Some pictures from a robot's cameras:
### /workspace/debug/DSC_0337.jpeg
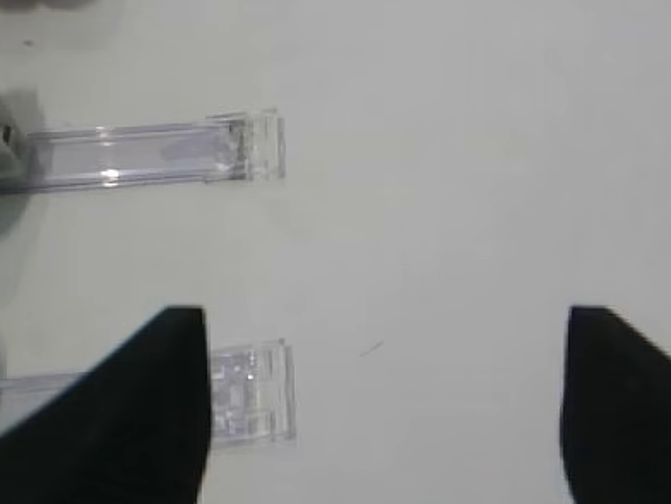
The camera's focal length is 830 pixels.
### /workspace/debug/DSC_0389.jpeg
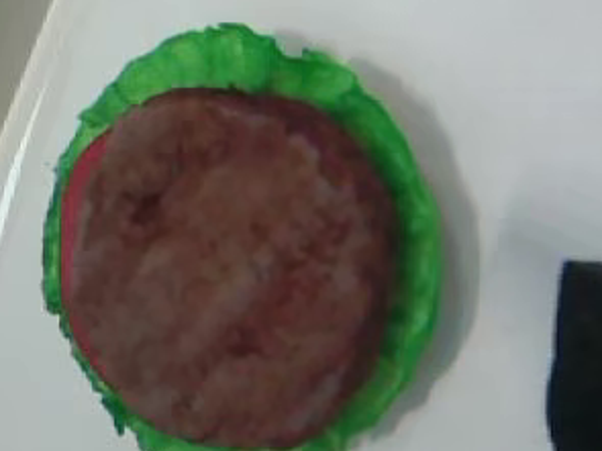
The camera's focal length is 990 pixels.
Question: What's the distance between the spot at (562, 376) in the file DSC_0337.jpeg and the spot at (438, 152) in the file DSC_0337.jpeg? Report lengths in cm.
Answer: I'd say 12.5 cm.

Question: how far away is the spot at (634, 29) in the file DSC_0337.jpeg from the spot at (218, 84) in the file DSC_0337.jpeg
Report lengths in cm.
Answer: Around 22.7 cm.

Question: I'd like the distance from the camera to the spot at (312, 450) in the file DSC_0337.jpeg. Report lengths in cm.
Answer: Depth: 32.5 cm.

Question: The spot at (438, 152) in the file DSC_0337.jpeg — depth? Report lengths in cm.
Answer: I'd estimate 40.2 cm.

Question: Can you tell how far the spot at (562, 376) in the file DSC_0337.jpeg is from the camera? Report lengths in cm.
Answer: I'd estimate 33.9 cm.

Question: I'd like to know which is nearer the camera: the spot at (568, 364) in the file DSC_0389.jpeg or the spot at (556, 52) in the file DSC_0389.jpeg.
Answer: The spot at (568, 364) in the file DSC_0389.jpeg sits closer.

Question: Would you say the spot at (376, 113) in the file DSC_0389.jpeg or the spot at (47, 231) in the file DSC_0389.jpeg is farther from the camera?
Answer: My answer is the spot at (47, 231) in the file DSC_0389.jpeg.

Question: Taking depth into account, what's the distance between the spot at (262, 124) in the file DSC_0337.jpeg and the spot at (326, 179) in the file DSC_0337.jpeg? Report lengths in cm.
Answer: They're about 4.7 cm apart.

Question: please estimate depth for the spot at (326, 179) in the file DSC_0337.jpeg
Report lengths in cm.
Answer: 39.5 cm from the camera.

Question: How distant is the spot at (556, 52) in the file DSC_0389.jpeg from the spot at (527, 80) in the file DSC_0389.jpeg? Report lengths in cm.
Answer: Roughly 1.0 cm in a straight line.

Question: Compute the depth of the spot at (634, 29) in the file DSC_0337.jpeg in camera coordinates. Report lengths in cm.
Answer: I'd estimate 44.2 cm.

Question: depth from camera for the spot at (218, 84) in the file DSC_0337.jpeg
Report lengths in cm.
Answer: 42.8 cm or so.

